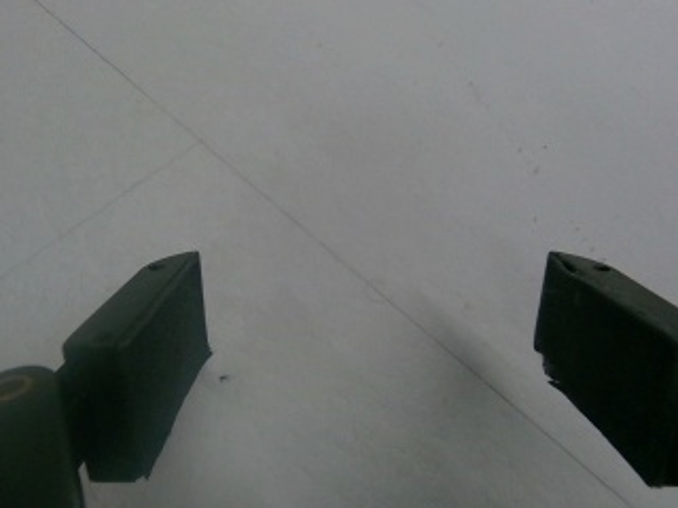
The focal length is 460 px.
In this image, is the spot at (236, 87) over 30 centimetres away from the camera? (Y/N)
N
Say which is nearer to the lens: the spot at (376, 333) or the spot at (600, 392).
the spot at (600, 392)
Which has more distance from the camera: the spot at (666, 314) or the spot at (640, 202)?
the spot at (640, 202)
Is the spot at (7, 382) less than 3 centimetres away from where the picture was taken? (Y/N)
N
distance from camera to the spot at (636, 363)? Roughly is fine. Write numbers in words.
seven centimetres
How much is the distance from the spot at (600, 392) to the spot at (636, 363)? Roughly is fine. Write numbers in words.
one centimetre
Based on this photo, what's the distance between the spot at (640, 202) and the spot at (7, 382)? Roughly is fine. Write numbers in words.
eighteen centimetres
